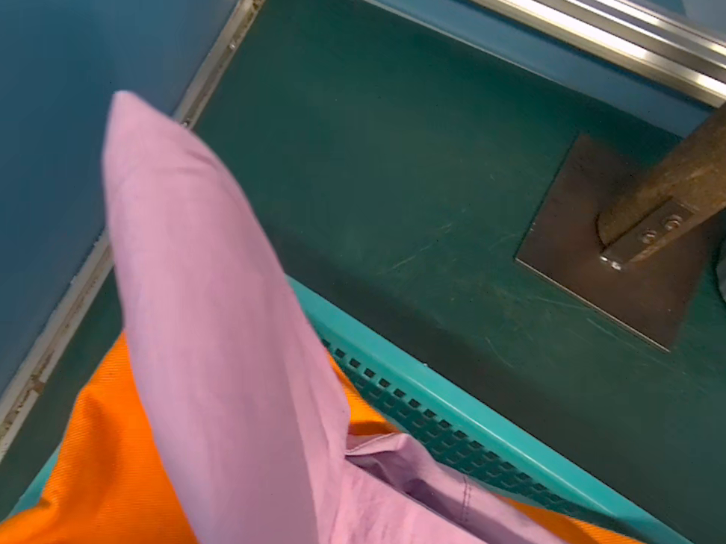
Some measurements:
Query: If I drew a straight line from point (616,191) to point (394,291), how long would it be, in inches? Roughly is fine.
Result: About 8 inches.
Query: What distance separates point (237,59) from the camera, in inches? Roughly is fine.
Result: About 19 inches.
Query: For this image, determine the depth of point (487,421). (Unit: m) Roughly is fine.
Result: About 0.28 metres.
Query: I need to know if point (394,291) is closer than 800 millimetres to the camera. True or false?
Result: True.
